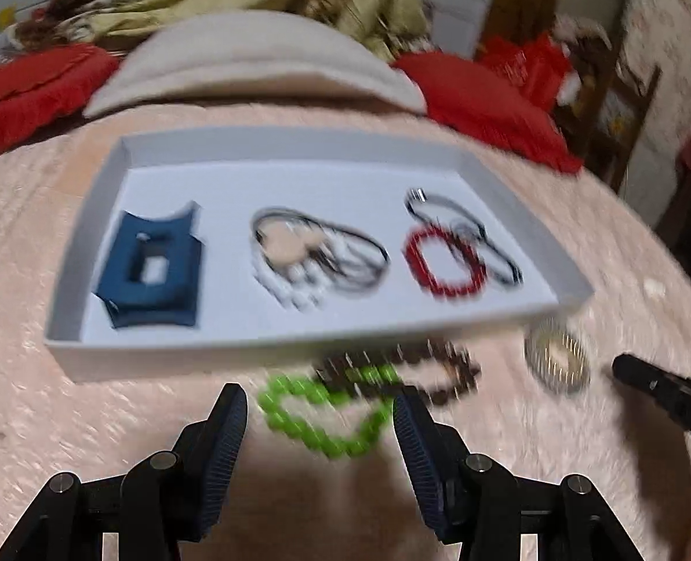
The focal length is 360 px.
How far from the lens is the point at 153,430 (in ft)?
0.415

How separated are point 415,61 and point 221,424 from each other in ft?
2.226

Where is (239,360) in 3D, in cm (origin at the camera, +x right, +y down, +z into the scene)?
(-4.6, 3.4, 14.7)

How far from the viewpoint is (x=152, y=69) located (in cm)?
33.1

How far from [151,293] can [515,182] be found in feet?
1.405

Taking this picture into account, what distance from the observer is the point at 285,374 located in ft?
0.525

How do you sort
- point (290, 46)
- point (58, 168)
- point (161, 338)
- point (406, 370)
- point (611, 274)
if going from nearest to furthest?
point (161, 338) < point (406, 370) < point (58, 168) < point (611, 274) < point (290, 46)

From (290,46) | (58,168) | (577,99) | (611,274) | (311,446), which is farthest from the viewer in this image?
(577,99)

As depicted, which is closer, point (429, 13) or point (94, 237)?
point (94, 237)

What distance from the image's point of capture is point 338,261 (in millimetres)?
201

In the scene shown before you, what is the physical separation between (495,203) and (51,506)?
374 mm

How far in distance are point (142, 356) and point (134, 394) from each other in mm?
25

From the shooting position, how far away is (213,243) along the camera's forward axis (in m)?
0.214

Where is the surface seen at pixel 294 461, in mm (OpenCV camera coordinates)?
(-20, 75, 134)

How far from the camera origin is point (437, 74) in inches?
20.95

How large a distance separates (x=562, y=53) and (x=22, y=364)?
1.528 metres

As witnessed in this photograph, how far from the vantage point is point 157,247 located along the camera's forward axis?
187 mm

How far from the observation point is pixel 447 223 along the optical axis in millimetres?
290

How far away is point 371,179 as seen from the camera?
0.314 meters

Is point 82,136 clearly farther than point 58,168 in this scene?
Yes

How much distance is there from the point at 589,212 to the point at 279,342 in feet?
1.694

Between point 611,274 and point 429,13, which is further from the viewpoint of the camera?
point 429,13

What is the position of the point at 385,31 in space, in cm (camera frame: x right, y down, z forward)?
(14.0, -77.8, 91.0)
